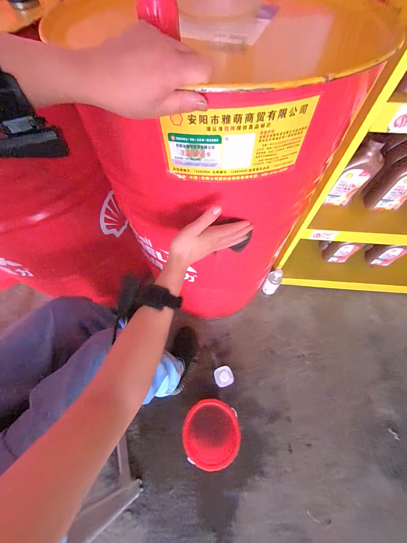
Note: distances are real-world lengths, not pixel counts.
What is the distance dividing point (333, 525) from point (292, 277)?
2.806 feet

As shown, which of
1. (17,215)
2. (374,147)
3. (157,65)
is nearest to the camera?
(157,65)

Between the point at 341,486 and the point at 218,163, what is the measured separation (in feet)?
3.722

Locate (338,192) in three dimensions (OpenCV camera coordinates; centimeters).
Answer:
(44.1, -25.8, 68.8)

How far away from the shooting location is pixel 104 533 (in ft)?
2.439

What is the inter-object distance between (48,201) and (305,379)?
43.98 inches

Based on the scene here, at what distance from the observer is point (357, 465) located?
76.8 cm

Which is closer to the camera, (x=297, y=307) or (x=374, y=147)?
(x=374, y=147)

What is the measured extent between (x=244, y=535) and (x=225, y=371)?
1.730ft

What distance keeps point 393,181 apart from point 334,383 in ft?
2.678

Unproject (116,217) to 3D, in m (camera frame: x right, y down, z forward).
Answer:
(-0.289, -0.181, 0.704)

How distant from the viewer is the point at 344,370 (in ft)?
3.140

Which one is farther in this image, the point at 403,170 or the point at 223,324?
the point at 223,324

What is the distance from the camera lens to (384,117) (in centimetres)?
40.7

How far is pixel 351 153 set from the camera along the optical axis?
483mm

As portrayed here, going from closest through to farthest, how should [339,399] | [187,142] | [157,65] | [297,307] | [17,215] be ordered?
[157,65]
[187,142]
[17,215]
[339,399]
[297,307]

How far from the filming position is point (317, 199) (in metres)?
0.595

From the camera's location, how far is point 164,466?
2.565ft

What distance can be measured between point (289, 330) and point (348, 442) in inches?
17.94

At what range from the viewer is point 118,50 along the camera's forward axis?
7.99 inches

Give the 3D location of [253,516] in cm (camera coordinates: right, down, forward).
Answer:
(17.0, 83.3, 71.7)

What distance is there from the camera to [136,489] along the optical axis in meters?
0.746

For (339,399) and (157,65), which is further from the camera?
(339,399)
